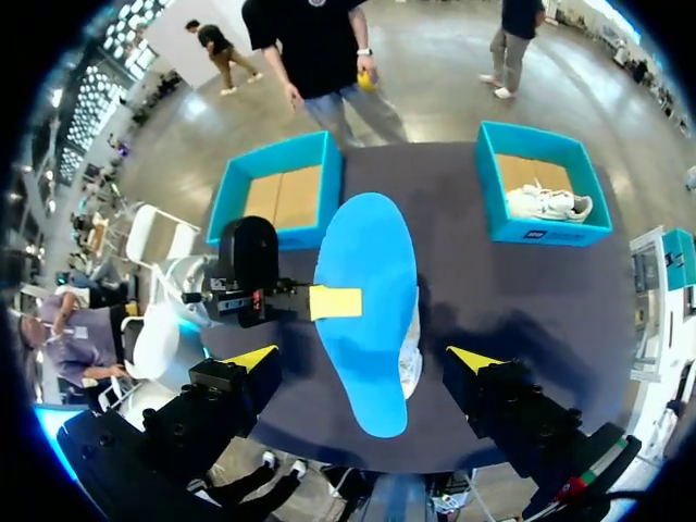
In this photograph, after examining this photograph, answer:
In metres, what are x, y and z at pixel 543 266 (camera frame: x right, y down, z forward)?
(0.487, -0.002, 0.480)

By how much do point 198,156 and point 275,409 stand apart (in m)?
3.243

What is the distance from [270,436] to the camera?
1.767 ft

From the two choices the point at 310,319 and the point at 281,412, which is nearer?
the point at 310,319

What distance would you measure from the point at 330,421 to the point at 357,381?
0.457m

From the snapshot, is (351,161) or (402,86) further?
(402,86)

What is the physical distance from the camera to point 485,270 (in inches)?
20.37

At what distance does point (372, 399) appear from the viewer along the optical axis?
0.199 meters

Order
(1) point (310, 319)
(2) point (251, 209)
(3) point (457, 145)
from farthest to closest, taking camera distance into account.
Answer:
(2) point (251, 209)
(3) point (457, 145)
(1) point (310, 319)

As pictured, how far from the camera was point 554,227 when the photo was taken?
0.384 m

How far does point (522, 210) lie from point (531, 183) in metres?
0.176

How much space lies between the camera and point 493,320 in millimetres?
490

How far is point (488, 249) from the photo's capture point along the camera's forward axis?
52.5 cm

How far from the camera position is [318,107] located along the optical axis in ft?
3.022

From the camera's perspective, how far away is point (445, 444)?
0.442m

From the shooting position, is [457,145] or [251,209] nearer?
[457,145]

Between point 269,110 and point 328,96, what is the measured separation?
1.820m

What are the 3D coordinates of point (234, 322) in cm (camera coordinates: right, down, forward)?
(-12.7, 5.4, 19.6)

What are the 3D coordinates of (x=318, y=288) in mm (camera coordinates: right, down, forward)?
(-35, 16, 173)

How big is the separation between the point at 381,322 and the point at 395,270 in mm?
43

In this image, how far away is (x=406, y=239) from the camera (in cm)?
17.3

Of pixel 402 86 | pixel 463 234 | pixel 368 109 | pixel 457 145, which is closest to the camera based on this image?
pixel 463 234

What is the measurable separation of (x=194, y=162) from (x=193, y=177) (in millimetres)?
330
